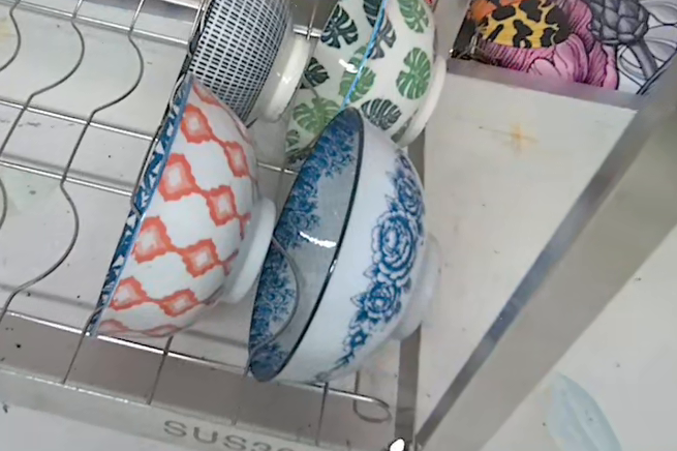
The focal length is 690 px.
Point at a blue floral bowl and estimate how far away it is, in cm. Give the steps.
Position in the image: (354, 265)
Edge pixels: (313, 380), (392, 142)
Apparent size = √((392 - 313)² + (380 - 142)²) = 251 px
Real size ≈ 9.3 cm
Depth = focal length × real size / apparent size = 690 × 9.3 / 251 = 25.6 cm
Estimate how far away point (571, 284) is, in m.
0.18
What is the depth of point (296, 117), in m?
0.43
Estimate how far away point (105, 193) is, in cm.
41.9
